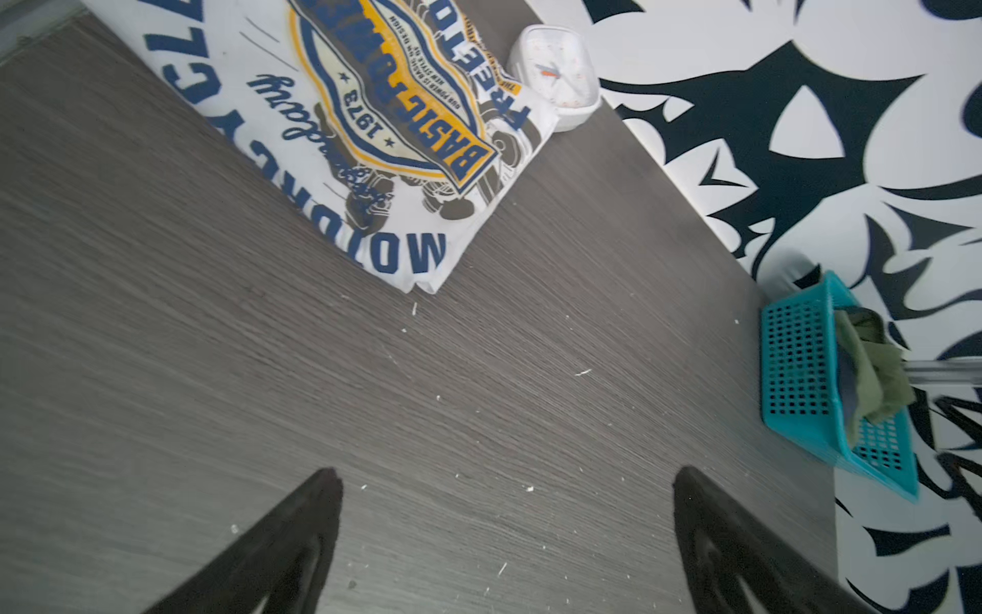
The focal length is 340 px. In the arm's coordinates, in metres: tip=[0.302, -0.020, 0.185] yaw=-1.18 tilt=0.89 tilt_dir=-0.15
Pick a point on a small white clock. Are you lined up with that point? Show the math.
Small white clock: pixel (550, 65)
Spot straight below the gripper: (356, 439)
Gap right in the picture ≈ 0.151 m
Gap up in the picture ≈ 0.341 m
Picture right, in the arm's axes = (cos(yaw), sin(yaw)) = (cos(-1.18), sin(-1.18)) = (0.381, -0.925)
Picture up, in the arm's axes = (-sin(yaw), cos(yaw)) = (0.925, 0.381)
Move = gap right × picture right + gap up × picture up = 0.151 × (0.381, -0.925) + 0.341 × (0.925, 0.381) = (0.373, -0.010) m
Goal = tip + move = (0.302, -0.020) + (0.373, -0.010) = (0.675, -0.030) m
Distance to move = √(0.373² + (-0.010)²) = 0.373 m
Lined up (within 0.02 m)? 0.373 ≥ 0.02, so no
